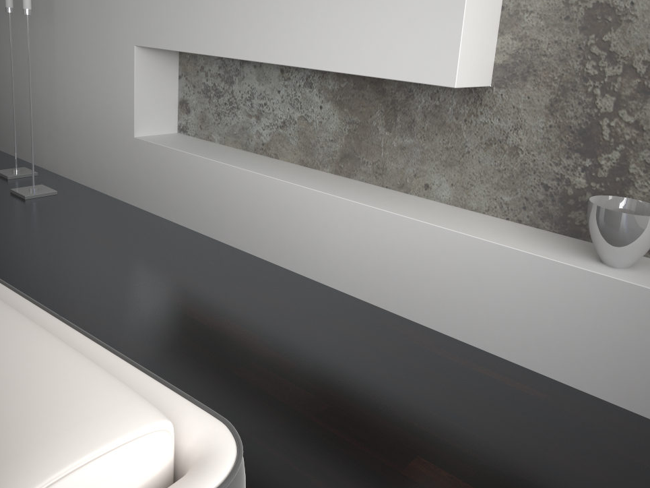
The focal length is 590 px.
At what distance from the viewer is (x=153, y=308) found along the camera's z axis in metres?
2.20

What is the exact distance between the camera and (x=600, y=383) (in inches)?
73.1

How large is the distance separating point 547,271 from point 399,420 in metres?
0.66

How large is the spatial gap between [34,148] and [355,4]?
9.03ft

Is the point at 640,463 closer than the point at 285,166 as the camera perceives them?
Yes

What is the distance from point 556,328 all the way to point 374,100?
3.81 feet

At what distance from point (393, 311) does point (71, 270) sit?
4.29 ft

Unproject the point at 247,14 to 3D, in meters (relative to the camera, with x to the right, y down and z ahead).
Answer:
(-0.33, -0.98, 2.44)

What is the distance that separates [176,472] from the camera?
57cm

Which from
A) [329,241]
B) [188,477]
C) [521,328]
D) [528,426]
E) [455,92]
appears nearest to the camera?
[188,477]

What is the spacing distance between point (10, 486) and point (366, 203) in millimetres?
1907

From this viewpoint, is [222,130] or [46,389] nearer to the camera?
[46,389]

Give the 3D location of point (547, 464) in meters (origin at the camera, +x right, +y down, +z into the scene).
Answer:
(0.56, 0.55, 1.58)

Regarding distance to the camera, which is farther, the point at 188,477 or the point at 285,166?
the point at 285,166

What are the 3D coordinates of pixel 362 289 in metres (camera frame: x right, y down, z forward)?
(0.15, 0.18, 2.38)

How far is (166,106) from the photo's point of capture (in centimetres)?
326

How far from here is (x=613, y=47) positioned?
1838 millimetres

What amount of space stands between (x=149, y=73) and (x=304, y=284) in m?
1.51

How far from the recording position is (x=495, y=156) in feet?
7.16

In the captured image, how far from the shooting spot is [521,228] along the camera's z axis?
2130 mm

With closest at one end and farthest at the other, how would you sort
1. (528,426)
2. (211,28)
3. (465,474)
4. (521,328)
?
(465,474)
(528,426)
(521,328)
(211,28)

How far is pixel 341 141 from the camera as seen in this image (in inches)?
104

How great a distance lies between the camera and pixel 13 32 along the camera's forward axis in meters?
3.80
